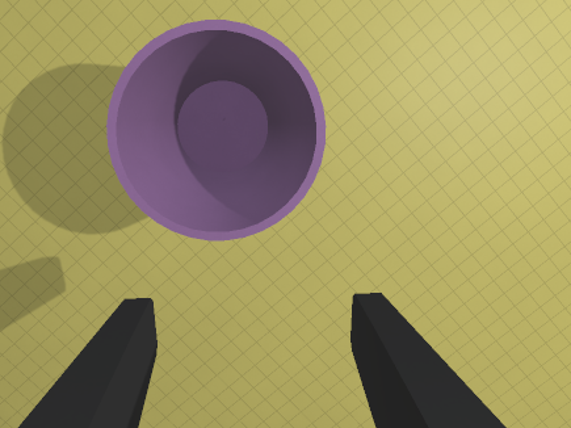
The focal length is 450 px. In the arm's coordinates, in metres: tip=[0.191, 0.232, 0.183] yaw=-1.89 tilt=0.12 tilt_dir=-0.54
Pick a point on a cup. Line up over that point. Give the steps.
Cup: pixel (215, 130)
Going straight down, the gripper lands at: (243, 202)
Error right in the image ≈ -0.012 m
Error up in the image ≈ 0.036 m
Image right, in the arm's axes = (cos(yaw), sin(yaw)) = (cos(-1.89), sin(-1.89)) = (-0.314, -0.949)
Image up, in the arm's axes = (-sin(yaw), cos(yaw)) = (0.949, -0.314)
Move = error right * image right + error up * image up = -0.012 * (-0.314, -0.949) + 0.036 * (0.949, -0.314) = (0.038, 0.000) m
Target = tip + move = (0.191, 0.232) + (0.038, 0.000) = (0.229, 0.232) m
Length of the move = sqrt(0.038^2 + 0.000^2) = 0.038 m
Already lined up (within 0.02 m)? 0.038 >= 0.02, so no
